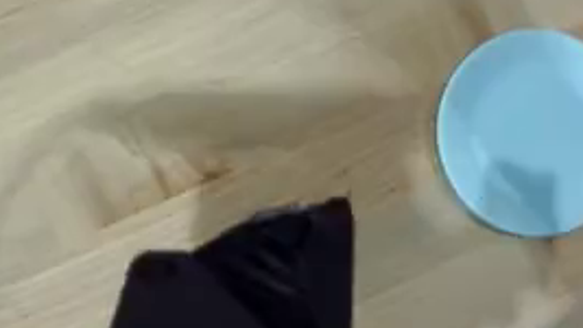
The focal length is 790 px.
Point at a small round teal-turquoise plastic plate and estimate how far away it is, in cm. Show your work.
Pixel: (538, 127)
Edges: (536, 31), (536, 237)
Apparent span = 237 - 31 = 206 px
Real span: about 11.4 cm
Distance = focal length * real span / apparent span = 790 * 11.4 / 206 = 43.7 cm
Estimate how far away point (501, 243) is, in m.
0.44
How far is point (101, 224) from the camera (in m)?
0.41
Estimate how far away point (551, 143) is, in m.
0.44
